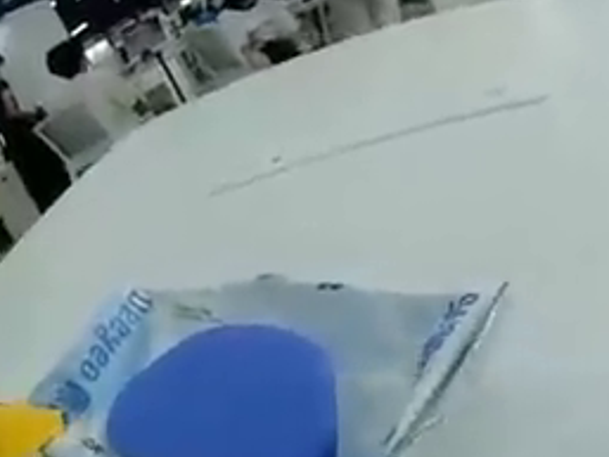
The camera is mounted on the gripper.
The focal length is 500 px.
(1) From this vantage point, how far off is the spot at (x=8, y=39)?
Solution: That's 4.695 m.
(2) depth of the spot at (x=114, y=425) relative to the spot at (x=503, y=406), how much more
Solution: 0.038 m, approximately.
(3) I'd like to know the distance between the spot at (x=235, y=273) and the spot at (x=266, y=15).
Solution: ~2.618 m
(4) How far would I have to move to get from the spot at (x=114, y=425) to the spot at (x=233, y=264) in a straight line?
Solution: They're about 0.146 m apart.
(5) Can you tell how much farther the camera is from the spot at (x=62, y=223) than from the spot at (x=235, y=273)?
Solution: 0.360 m, approximately.
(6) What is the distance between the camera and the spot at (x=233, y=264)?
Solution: I'd estimate 0.316 m.
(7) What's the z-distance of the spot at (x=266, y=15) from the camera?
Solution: That's 2.613 m.
